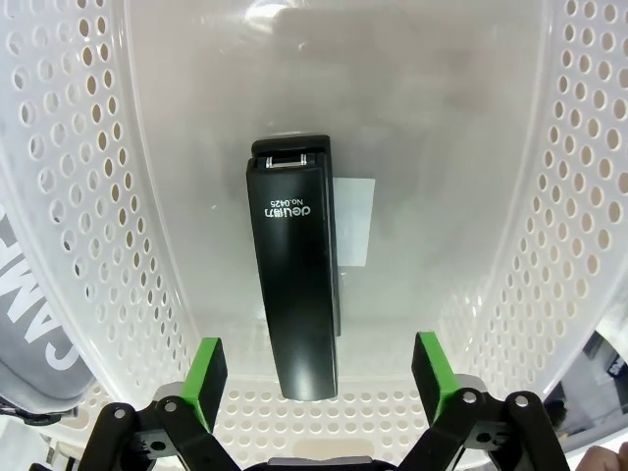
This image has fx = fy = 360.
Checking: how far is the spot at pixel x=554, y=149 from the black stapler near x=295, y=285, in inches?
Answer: 5.1
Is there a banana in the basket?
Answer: No, there is no banana in the basket.
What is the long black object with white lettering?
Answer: It is a Deli stapler.
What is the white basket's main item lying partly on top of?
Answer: A pale rectangular label.
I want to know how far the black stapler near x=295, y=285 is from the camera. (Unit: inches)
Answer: 5.6
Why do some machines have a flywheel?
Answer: A flywheel stores rotational energy and helps keep the machine's speed steady.
